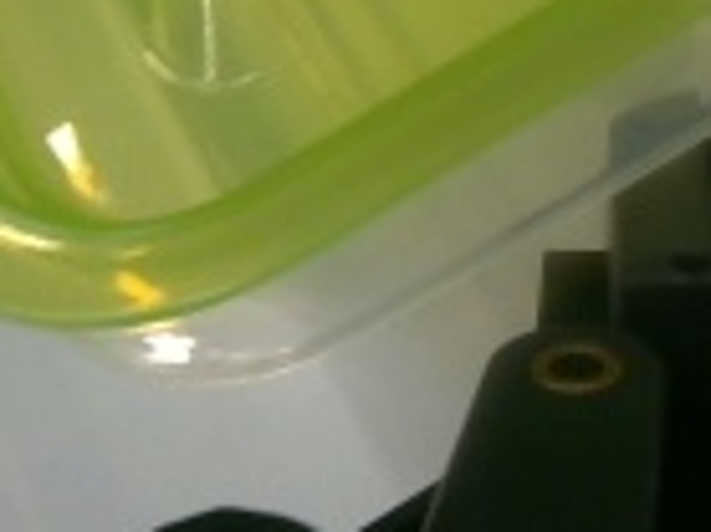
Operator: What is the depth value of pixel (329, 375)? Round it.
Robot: 12cm
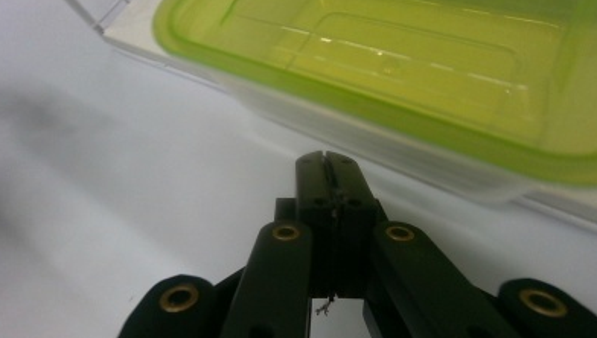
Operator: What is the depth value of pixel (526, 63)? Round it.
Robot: 14cm
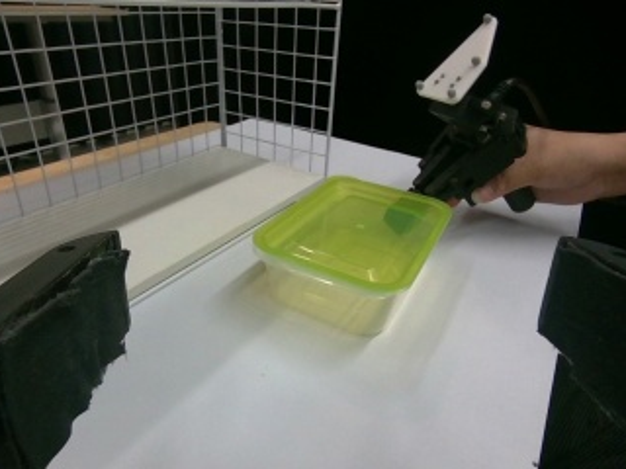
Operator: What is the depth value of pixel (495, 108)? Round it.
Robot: 33cm
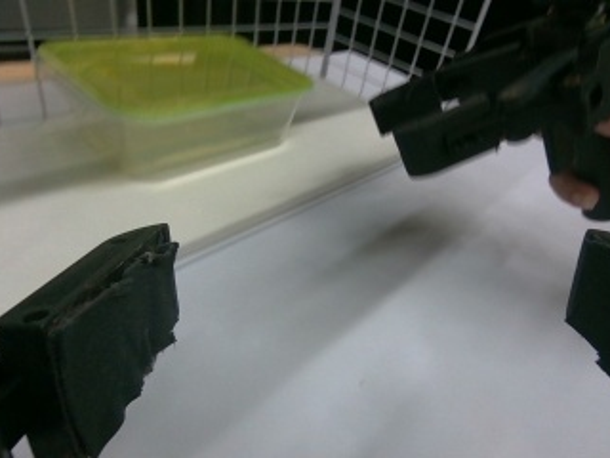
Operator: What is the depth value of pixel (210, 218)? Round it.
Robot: 24cm
